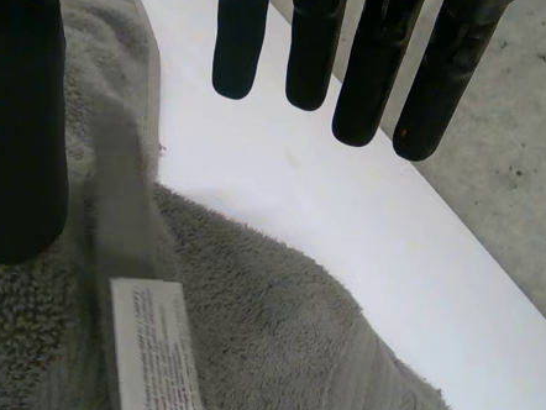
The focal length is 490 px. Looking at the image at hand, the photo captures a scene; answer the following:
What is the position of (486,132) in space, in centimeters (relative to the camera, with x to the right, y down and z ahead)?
(23.0, -7.8, 54.4)

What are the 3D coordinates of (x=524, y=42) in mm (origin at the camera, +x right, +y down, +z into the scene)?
(256, -166, 515)

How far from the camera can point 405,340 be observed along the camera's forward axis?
12.52 inches

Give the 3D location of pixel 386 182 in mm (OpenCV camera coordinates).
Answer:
(110, -22, 487)

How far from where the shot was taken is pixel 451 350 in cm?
34.9

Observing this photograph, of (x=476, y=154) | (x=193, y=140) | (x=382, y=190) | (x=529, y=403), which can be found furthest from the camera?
(x=476, y=154)

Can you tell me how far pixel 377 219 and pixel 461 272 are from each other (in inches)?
4.29

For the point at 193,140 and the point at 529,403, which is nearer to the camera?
the point at 193,140

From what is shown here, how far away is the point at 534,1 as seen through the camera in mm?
506

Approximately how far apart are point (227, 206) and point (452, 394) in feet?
0.60

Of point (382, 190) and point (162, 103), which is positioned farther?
point (382, 190)

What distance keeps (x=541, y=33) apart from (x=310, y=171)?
300mm

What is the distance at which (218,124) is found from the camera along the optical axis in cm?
34.8

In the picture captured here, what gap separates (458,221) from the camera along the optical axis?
56.0 cm

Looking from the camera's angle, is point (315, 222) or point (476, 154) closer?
point (315, 222)

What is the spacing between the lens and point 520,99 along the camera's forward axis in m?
0.52

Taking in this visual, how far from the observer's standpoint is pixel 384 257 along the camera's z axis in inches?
14.86

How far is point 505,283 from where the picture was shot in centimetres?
52.3

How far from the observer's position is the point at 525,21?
1.681 feet

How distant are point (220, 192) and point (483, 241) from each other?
376 mm

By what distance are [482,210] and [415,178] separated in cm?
8.0

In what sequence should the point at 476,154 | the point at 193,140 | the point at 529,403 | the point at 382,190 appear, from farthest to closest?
1. the point at 476,154
2. the point at 382,190
3. the point at 529,403
4. the point at 193,140

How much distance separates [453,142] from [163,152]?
390 millimetres
